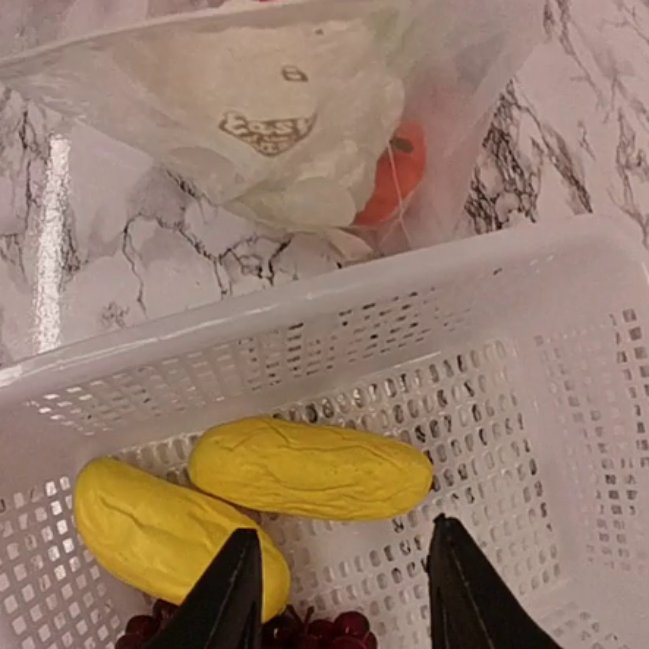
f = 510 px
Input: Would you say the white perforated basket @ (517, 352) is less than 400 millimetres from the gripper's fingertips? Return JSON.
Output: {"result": true}
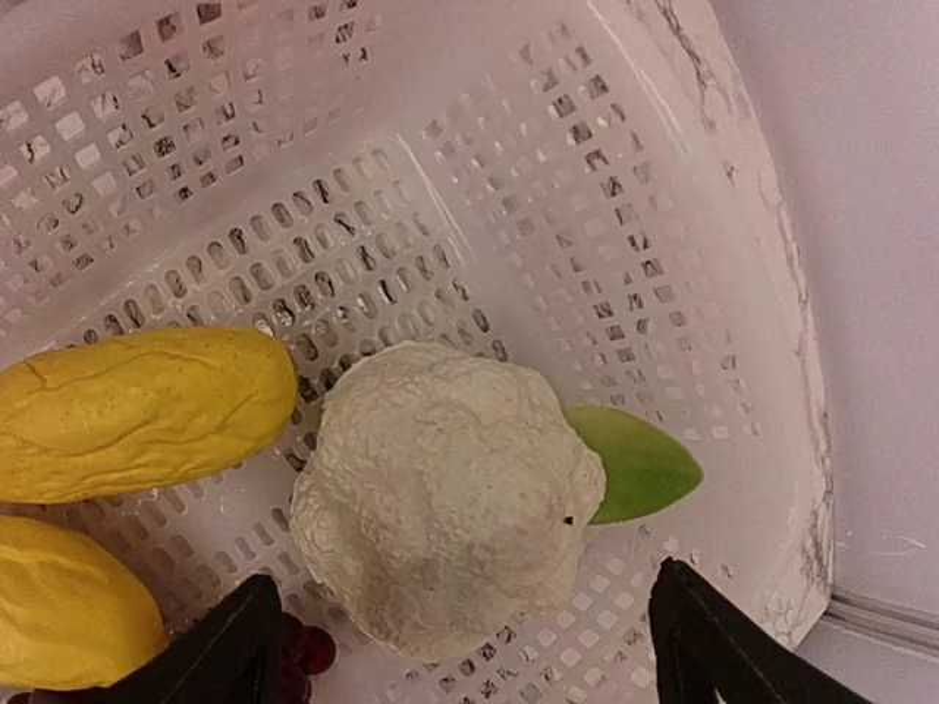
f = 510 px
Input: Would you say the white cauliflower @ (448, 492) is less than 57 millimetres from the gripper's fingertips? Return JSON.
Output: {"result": true}
